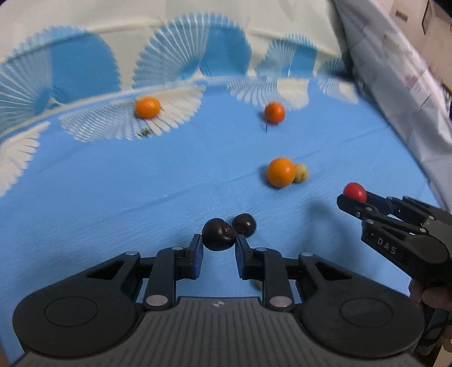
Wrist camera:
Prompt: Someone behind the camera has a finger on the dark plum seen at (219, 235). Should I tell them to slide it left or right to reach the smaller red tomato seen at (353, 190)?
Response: Right.

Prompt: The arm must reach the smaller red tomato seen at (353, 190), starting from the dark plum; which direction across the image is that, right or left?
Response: Right.

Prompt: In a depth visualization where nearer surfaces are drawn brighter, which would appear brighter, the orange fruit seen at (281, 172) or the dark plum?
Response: The dark plum.

